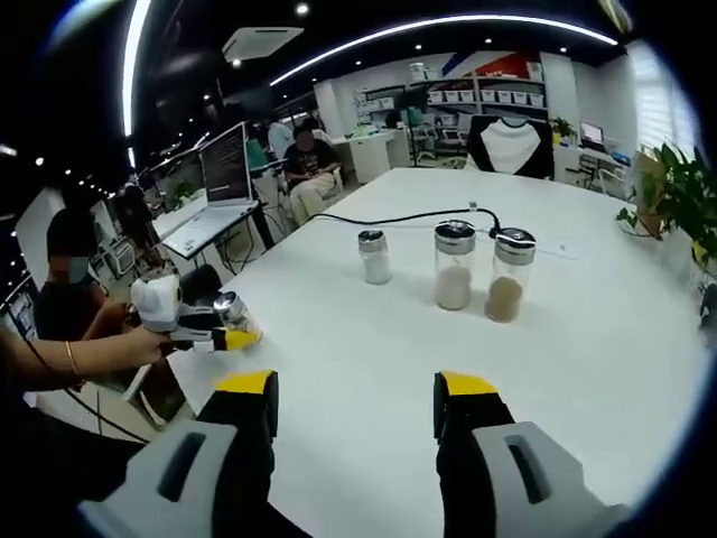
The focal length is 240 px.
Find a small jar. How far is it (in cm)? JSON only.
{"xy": [513, 257], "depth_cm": 22.9}
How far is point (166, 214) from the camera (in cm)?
236.9
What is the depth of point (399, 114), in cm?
456.9
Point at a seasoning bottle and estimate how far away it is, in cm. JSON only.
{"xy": [372, 240], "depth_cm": 36.5}
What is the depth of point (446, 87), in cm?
349.1
